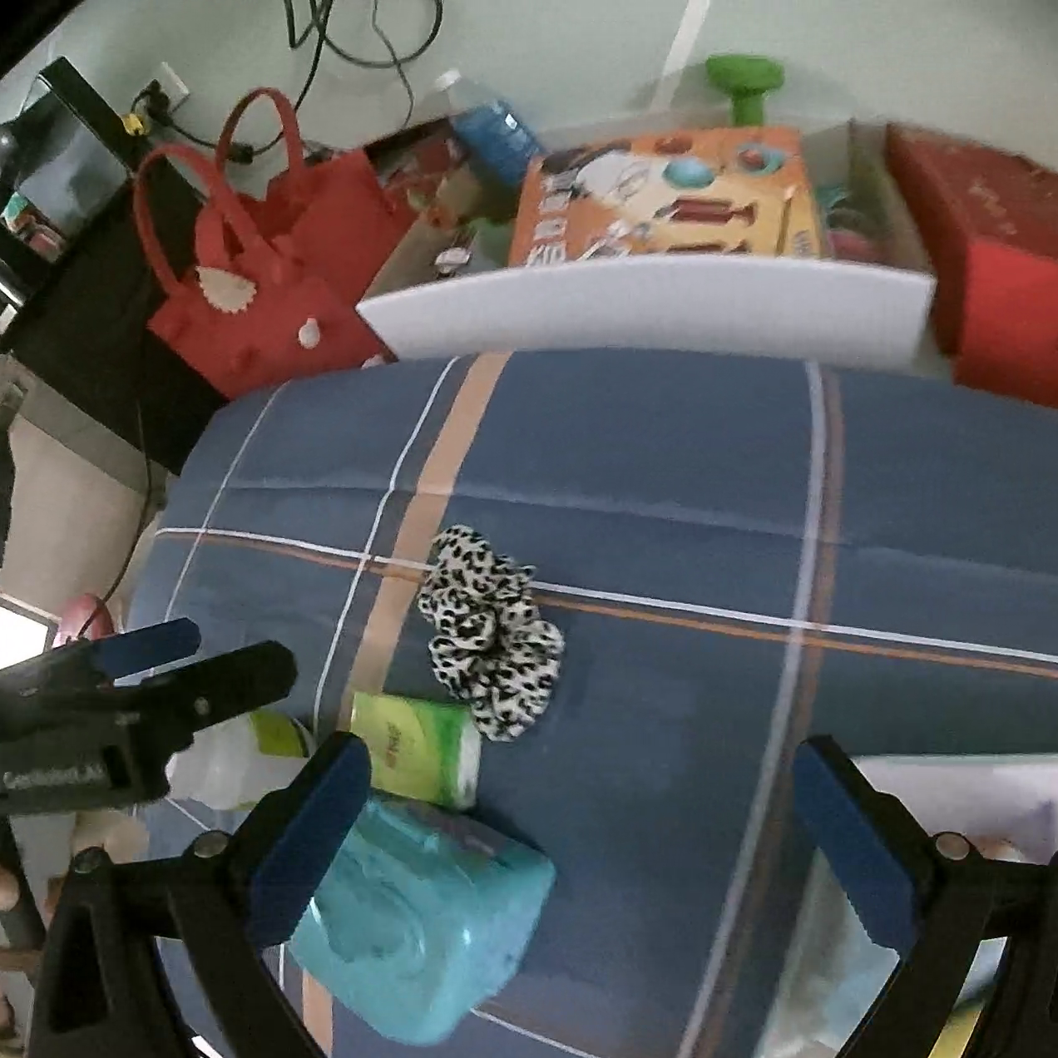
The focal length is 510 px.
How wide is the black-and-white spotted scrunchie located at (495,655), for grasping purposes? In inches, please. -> 2.1 in
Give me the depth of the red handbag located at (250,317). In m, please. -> 0.368 m
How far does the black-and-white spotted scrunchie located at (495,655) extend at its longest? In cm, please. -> 9.2 cm
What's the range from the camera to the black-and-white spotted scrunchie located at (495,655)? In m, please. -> 0.220 m
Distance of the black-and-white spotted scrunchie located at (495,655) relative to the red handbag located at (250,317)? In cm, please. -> 42.6 cm
